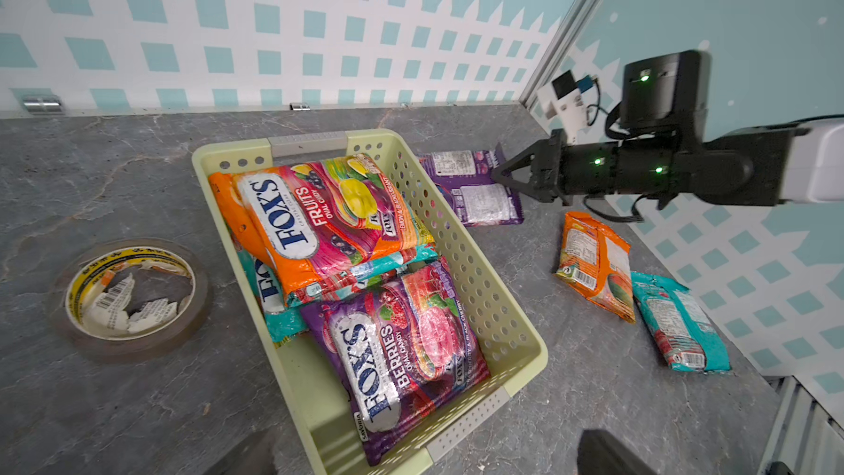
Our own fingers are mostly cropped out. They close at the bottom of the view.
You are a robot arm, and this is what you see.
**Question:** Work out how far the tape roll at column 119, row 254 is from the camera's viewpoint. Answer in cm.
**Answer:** 26.8cm

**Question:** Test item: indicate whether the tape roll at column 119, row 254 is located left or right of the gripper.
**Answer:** left

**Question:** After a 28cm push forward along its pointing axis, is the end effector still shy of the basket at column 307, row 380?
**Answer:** no

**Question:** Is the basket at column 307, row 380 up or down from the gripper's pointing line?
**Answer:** down

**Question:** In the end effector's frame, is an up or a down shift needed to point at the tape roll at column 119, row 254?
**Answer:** down

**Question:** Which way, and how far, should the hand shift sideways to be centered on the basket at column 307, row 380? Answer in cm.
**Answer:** 10.3cm to the left

